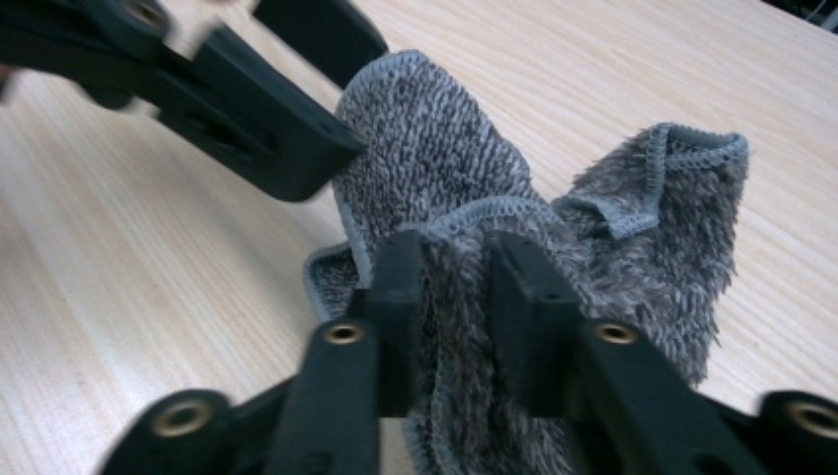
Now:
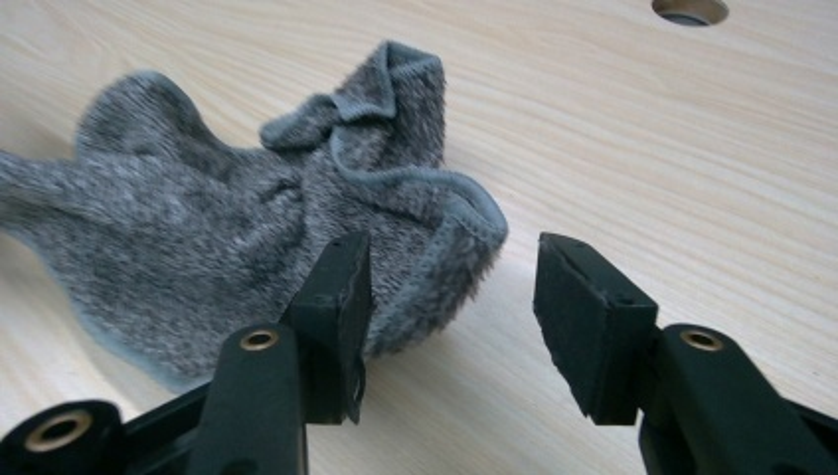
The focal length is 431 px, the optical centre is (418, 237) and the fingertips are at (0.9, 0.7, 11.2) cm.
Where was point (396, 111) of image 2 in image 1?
[661, 207]
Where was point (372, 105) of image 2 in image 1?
[629, 203]
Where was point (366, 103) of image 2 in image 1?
[625, 201]
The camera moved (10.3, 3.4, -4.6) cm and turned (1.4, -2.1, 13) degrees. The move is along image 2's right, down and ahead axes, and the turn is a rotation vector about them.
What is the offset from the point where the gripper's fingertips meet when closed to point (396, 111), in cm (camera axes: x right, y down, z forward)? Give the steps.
Same point in image 1: (661, 207)
Lens distortion: small
With the camera's turn undone = (661, 207) rotated by (-1.4, 2.1, -13) degrees = (669, 160)
Shift in x = 669 − 396 = 273 px
Pixels from centre = 669 − 418 = 251 px
Depth = (focal length × move right − pixels from centre × move ahead) / shift = (431 × 10.3 − 251 × (-4.6)) / 273 = (4439.3 − (-1154.6)) / 273 = 5593.9 / 273 = 20.5 cm
Right of the camera = (x − centre x) × depth / focal length = (396 − 418) × 20.5 / 431 = -1.0 cm
Down from the camera = (y − centre y) × depth / focal length = (111 − 237) × 20.5 / 431 = -6.0 cm
Offset = (right, down, depth) − fingertips = (-1.0, -6.0, 20.5) − (0.9, 0.7, 11.2) = (-1.9, -6.7, 9.3) cm
Between the fingers? no
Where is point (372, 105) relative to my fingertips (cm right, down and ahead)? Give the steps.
Same point in image 1: (629, 203)
Lens distortion: small
With the camera's turn undone = (629, 203) rotated by (-1.4, 2.1, -13) degrees = (636, 164)
Shift in x = 636 − 372 = 264 px
Pixels from centre = 636 − 418 = 218 px
Depth = (focal length × move right − pixels from centre × move ahead) / shift = (431 × 10.3 − 218 × (-4.6)) / 264 = (4439.3 − (-1002.8)) / 264 = 5442.1 / 264 = 20.6 cm
Right of the camera = (x − centre x) × depth / focal length = (372 − 418) × 20.6 / 431 = -2.2 cm
Down from the camera = (y − centre y) × depth / focal length = (105 − 237) × 20.6 / 431 = -6.3 cm
Offset = (right, down, depth) − fingertips = (-2.2, -6.3, 20.6) − (0.9, 0.7, 11.2) = (-3.1, -7.0, 9.4) cm
Between the fingers? no
